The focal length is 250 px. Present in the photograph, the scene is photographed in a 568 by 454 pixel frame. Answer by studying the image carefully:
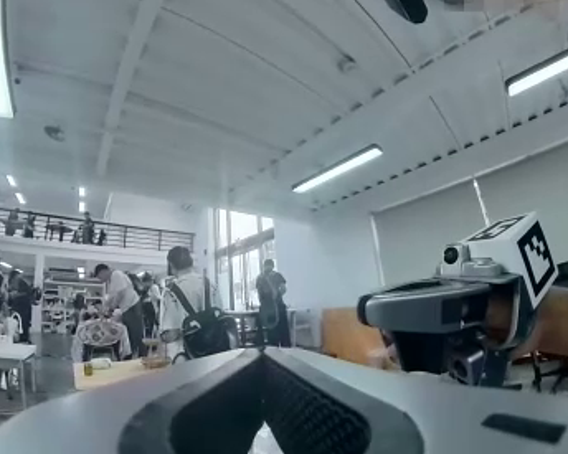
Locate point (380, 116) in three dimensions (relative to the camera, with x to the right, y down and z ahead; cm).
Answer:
(95.8, -106.4, 224.9)

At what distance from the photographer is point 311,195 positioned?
411.4cm

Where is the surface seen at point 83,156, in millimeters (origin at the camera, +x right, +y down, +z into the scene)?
(-2208, -793, 2166)

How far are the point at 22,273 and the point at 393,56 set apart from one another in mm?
8563

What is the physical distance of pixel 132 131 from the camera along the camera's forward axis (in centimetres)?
200.4

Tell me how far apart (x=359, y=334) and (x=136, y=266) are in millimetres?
5720

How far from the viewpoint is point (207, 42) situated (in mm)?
1321

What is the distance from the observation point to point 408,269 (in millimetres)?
3630

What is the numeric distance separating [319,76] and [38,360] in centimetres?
525.5

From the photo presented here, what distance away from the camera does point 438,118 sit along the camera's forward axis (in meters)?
2.331

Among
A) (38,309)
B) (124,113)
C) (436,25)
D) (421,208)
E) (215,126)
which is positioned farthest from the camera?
(38,309)

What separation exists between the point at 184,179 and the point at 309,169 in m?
1.663

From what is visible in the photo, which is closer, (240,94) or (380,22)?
(380,22)

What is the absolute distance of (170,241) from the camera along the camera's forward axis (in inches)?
246.53

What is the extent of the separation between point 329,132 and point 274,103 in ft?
2.335

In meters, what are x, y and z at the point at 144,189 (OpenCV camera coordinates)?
(-1.699, -0.465, 2.720)

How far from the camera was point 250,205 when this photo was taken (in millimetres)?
3843

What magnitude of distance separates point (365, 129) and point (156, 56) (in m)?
2.036

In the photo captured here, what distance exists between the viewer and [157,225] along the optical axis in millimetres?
5993

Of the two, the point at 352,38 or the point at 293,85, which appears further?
the point at 293,85

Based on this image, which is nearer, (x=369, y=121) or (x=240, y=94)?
(x=240, y=94)

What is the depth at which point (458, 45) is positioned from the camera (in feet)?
4.754

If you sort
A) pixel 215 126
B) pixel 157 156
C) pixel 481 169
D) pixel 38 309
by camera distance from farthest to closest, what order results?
1. pixel 38 309
2. pixel 481 169
3. pixel 157 156
4. pixel 215 126
